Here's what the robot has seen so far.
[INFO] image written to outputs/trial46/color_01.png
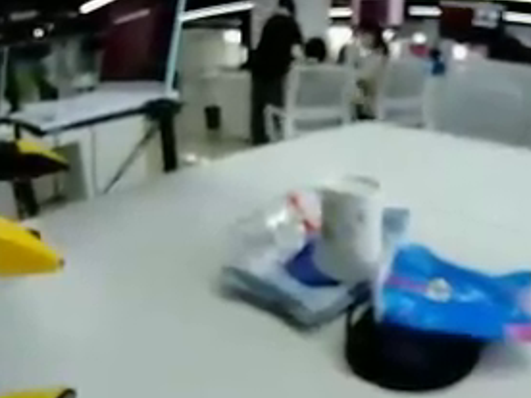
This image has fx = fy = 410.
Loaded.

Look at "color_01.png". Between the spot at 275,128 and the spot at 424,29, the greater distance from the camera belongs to the spot at 424,29.
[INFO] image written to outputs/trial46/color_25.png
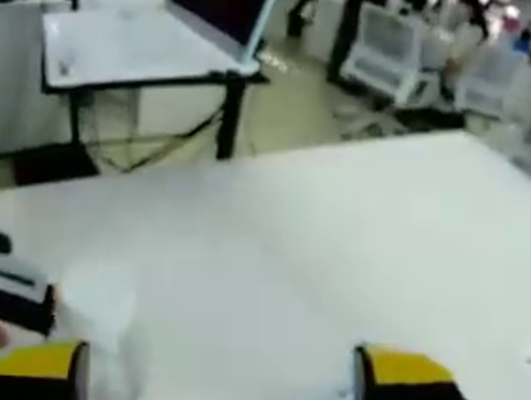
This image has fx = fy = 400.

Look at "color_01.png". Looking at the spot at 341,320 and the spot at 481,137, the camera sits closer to the spot at 341,320.
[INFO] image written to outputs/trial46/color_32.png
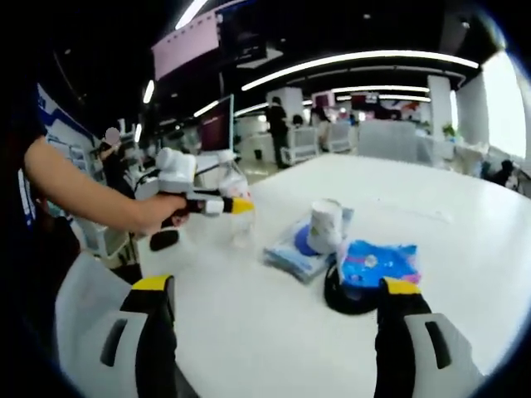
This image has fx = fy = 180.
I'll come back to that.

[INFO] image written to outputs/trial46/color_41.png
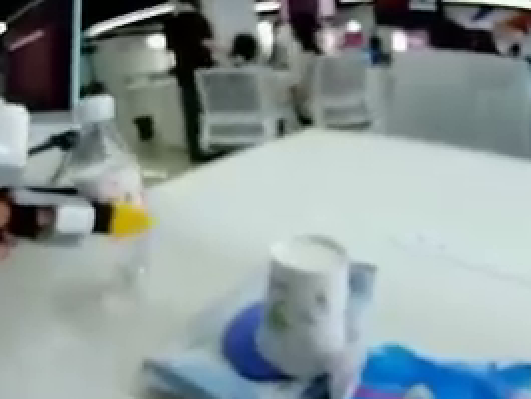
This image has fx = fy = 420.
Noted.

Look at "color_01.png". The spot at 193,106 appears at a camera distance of 16.9 feet.
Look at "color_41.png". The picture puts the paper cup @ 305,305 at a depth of 0.9 feet.
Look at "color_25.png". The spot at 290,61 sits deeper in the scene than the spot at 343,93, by 1.8 feet.
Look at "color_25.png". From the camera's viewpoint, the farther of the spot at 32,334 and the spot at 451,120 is the spot at 451,120.
